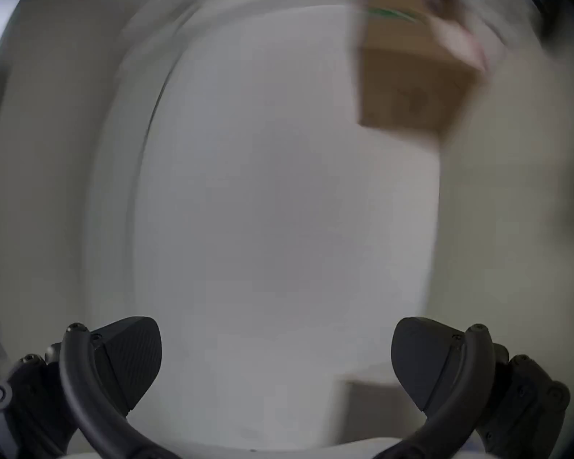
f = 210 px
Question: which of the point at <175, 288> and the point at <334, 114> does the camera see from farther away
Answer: The point at <175, 288>.

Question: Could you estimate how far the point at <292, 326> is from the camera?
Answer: Maybe 1.194 m.

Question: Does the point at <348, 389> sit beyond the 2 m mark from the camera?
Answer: No

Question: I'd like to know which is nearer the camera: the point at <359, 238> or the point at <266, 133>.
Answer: That's the point at <359, 238>.

